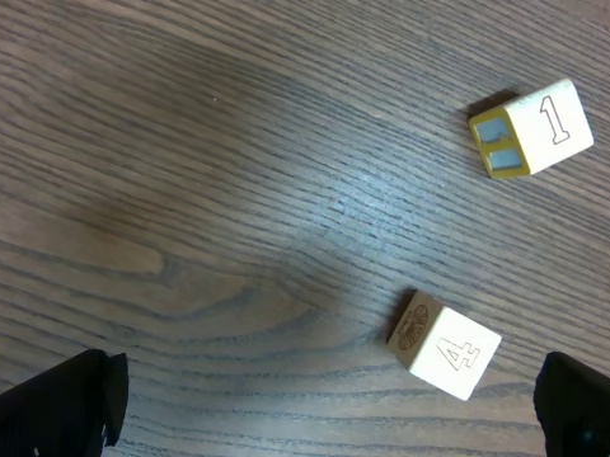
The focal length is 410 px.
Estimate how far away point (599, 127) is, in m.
0.20
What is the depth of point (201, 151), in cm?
17.4
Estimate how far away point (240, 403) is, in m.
0.18
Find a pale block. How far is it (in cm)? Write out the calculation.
Location: (442, 344)
Opposite edges: (423, 379), (460, 313)
Apparent size = √((460 - 423)² + (379 - 313)²) = 76 px
Physical size ≈ 3.0 cm
Depth = focal length · physical size / apparent size = 410 · 3.0 / 76 = 16.2 cm
